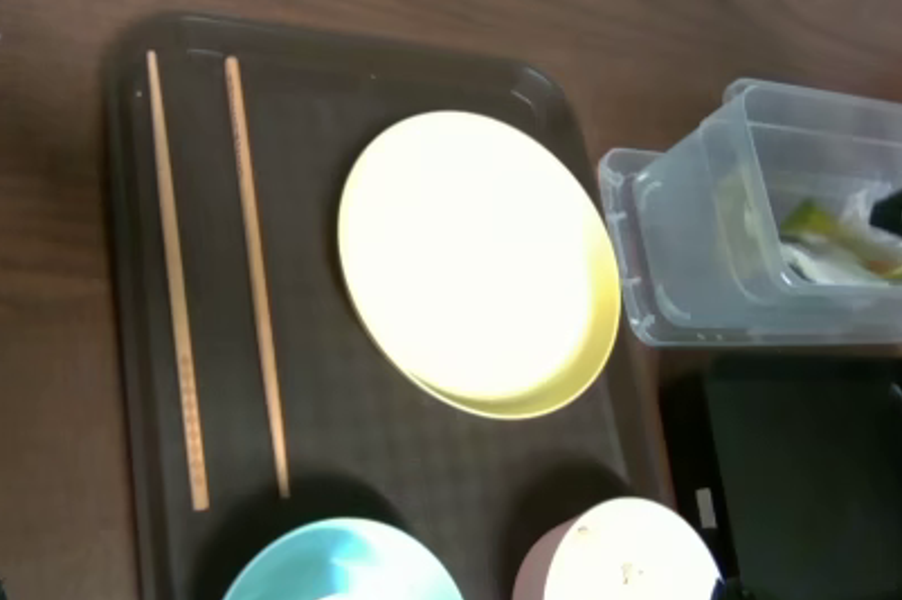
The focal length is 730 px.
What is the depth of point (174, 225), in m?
0.37
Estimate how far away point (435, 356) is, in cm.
40.8
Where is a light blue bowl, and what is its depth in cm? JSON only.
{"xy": [345, 553], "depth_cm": 31.8}
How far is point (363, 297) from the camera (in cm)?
39.8
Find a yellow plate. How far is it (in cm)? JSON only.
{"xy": [475, 255], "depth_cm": 43.6}
